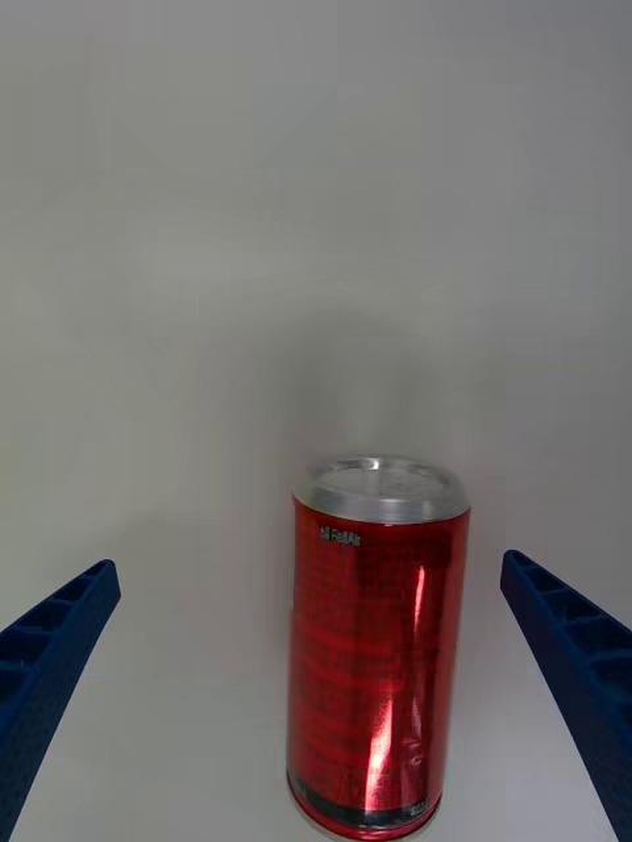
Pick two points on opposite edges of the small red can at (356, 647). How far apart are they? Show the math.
Real size: about 4.9 cm
Edges: (290, 645), (455, 651)
Apparent size = sqrt((455 - 290)^2 + (651 - 645)^2) = 165 px
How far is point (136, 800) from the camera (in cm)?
22.8
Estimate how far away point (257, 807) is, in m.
0.210
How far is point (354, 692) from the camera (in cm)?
14.2
